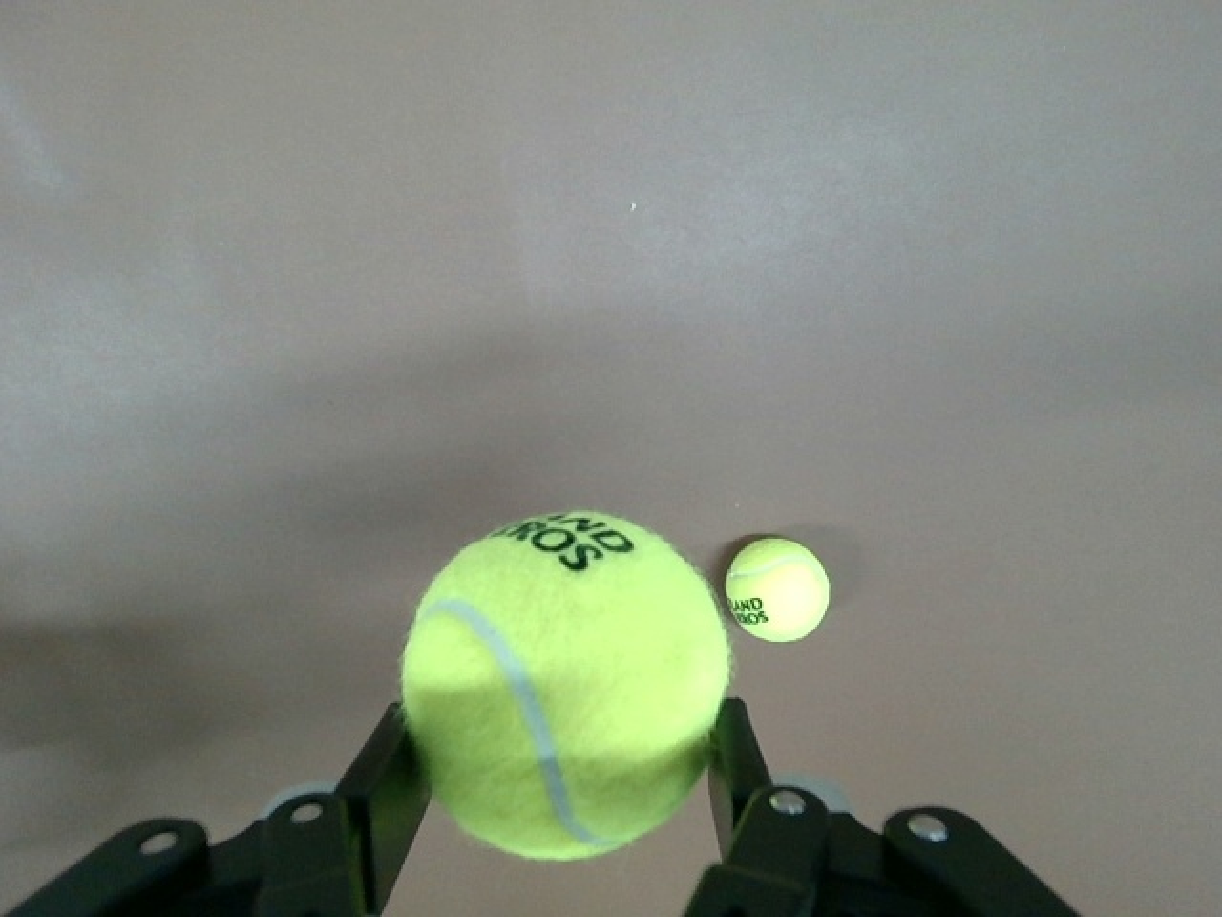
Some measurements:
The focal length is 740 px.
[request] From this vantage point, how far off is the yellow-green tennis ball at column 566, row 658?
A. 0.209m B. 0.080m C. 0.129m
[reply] C
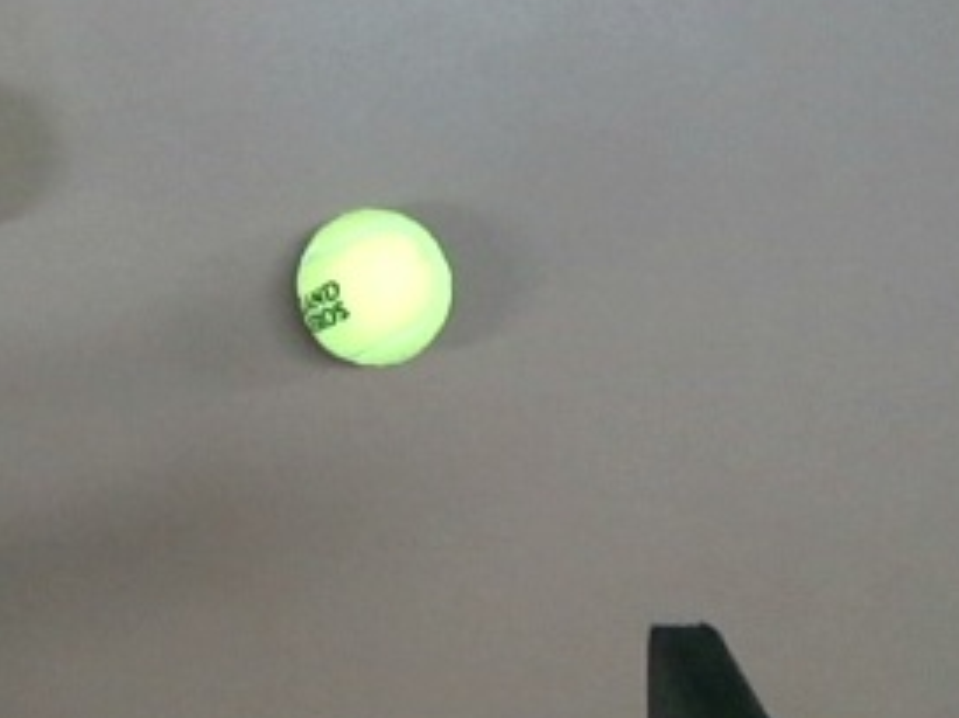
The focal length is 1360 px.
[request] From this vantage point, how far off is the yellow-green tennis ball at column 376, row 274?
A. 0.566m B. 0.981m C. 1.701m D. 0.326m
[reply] A
